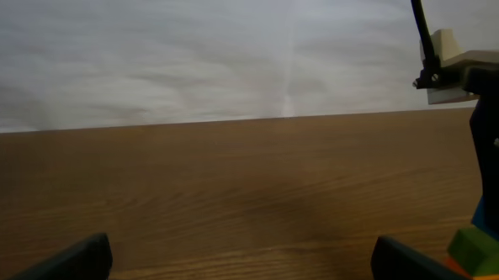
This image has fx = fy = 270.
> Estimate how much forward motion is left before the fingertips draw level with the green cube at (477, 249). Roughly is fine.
Approx. 0.10 m
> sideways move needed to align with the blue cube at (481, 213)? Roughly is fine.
Right by 0.18 m
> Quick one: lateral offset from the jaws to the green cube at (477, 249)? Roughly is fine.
Right by 0.18 m
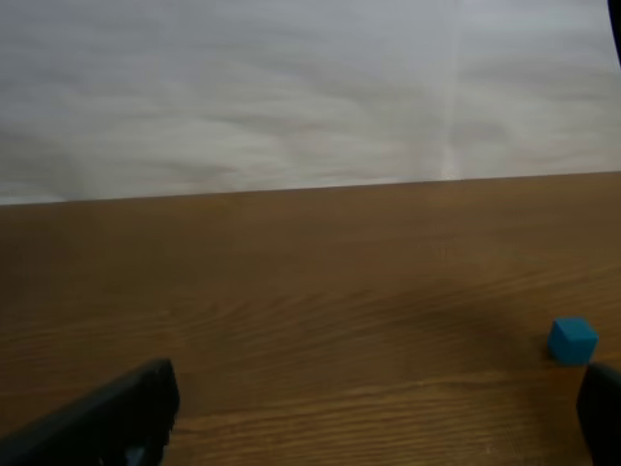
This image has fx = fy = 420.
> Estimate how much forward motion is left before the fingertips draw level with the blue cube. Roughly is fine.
Approx. 0.20 m
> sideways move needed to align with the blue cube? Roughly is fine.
Right by 0.15 m
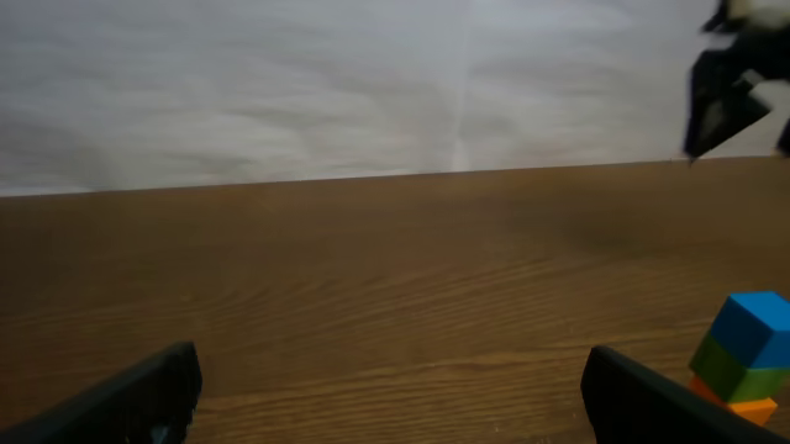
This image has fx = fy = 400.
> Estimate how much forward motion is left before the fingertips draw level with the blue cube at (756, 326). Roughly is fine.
Approx. 0.10 m
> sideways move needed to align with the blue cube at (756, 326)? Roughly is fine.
Right by 0.18 m
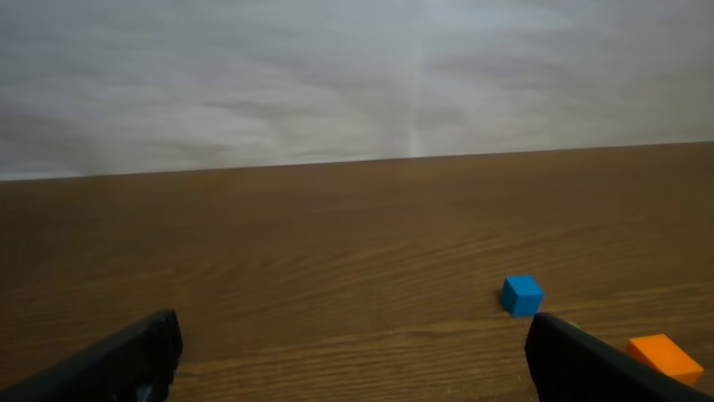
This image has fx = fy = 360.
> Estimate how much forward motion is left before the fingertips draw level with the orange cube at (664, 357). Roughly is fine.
Approx. 0.10 m
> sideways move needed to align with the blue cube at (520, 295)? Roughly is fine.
Right by 0.15 m
